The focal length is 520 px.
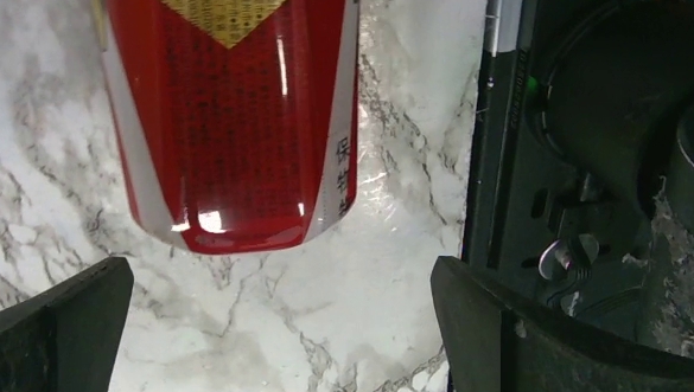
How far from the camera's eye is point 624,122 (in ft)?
0.591

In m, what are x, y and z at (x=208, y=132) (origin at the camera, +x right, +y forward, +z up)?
(-0.033, 0.119, 0.015)

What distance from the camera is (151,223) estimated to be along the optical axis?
0.439ft

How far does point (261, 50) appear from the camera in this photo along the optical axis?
0.368 feet

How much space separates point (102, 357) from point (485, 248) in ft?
0.589

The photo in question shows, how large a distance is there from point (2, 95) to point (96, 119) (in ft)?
0.102

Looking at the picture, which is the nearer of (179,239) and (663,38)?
(179,239)

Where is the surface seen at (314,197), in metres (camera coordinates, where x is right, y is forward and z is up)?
(-0.009, 0.135, 0.000)

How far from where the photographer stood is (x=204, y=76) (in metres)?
0.112

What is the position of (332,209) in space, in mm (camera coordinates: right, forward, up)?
(-4, 141, -4)

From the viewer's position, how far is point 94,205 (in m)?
0.196

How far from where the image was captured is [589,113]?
18.7 cm

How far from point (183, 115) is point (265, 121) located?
19 millimetres

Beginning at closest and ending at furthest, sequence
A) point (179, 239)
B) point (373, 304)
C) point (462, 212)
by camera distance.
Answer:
point (179, 239) → point (462, 212) → point (373, 304)

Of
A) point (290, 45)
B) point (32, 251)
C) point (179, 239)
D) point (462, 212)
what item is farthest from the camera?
point (462, 212)

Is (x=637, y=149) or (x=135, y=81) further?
(x=637, y=149)

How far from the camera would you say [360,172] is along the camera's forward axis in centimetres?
21.6

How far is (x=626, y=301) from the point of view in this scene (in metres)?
0.289

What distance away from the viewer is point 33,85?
0.167 meters

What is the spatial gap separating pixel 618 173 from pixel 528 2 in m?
0.068

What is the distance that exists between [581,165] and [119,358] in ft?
0.740

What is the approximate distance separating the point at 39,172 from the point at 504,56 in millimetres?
182
